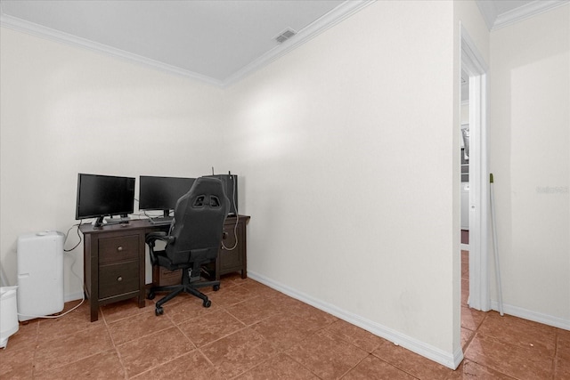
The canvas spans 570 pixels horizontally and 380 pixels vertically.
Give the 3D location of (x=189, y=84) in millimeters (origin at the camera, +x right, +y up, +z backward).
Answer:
(-1369, 1516, -3854)

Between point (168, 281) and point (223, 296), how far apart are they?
765 mm

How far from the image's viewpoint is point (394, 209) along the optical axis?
2121 mm

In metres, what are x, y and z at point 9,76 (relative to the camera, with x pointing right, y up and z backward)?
(-2.68, 1.10, -2.62)

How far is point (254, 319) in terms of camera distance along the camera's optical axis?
7.98 ft

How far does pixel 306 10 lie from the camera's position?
2498mm

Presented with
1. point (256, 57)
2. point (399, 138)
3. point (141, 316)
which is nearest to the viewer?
point (399, 138)

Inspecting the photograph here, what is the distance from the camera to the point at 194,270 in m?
2.75

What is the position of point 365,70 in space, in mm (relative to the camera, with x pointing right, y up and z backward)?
(693, 1026, -2316)

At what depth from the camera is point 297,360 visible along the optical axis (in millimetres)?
1854

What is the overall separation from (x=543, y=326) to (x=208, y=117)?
14.4 ft

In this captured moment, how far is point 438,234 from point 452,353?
0.78 m

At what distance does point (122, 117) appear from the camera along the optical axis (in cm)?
328

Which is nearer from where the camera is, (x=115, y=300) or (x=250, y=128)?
(x=115, y=300)

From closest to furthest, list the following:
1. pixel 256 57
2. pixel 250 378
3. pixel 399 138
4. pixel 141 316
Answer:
pixel 250 378, pixel 399 138, pixel 141 316, pixel 256 57

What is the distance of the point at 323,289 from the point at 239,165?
205 centimetres

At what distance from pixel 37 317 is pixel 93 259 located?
692 millimetres

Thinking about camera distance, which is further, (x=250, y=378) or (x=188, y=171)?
(x=188, y=171)

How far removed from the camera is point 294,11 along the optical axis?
2.52 meters

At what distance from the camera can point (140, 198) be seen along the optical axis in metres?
3.12

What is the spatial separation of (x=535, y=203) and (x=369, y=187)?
1504 millimetres

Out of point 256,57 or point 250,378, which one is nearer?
point 250,378

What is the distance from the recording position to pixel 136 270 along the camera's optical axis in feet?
8.75
